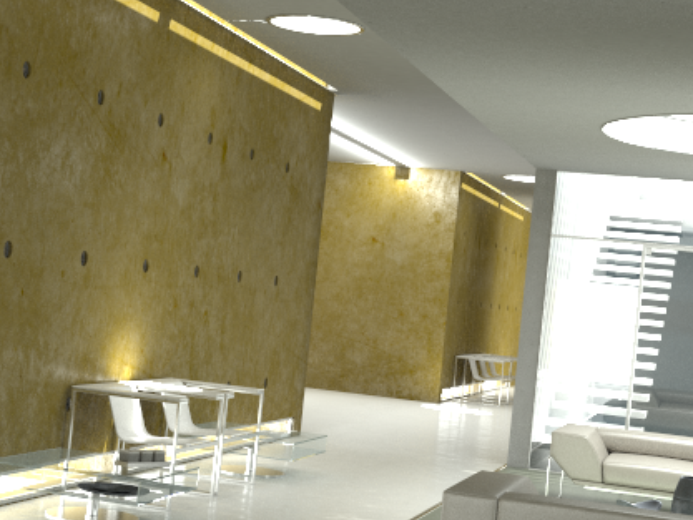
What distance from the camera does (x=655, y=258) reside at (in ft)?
42.9

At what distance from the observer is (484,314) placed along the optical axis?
78.7ft

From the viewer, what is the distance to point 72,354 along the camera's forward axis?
9005mm

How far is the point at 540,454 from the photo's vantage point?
43.6 feet

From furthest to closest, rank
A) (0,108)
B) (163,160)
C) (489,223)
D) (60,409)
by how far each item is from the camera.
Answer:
1. (489,223)
2. (163,160)
3. (60,409)
4. (0,108)

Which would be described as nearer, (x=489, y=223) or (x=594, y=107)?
(x=594, y=107)

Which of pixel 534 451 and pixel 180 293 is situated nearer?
pixel 180 293

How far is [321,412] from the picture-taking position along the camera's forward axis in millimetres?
17094

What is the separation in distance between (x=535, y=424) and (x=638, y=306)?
1.40m

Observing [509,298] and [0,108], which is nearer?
[0,108]

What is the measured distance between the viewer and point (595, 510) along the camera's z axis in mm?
6387

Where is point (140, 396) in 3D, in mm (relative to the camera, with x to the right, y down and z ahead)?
(-1264, 835, 8990)

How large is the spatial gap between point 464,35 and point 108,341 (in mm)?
3538

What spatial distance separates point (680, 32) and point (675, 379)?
22.4 ft

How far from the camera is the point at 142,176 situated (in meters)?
9.80

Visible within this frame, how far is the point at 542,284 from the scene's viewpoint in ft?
43.8

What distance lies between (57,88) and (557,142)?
4254 mm

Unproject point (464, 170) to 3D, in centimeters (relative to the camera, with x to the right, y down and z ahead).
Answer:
(165, -126, 2077)

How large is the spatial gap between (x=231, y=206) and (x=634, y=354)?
155 inches

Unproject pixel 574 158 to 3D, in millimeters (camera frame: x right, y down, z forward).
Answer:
(1879, -838, 12259)

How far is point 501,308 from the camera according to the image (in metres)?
25.6

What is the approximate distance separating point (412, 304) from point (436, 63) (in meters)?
12.9

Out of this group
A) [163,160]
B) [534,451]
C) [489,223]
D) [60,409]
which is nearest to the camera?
[60,409]
